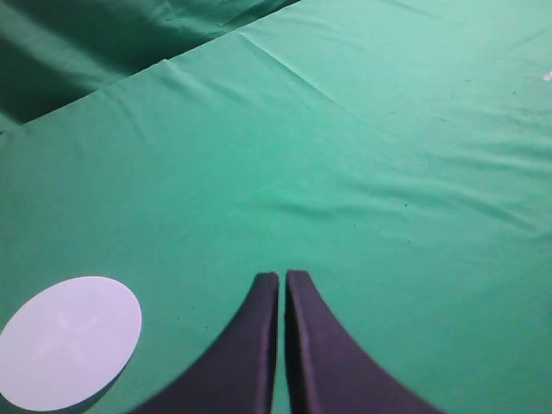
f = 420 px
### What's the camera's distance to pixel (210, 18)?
about 62.0cm

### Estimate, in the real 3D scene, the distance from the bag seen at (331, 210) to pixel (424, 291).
not in view

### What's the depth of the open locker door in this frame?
not visible

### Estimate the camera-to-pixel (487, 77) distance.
about 46.4cm

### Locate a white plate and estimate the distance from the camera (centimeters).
(68, 341), 32.8cm

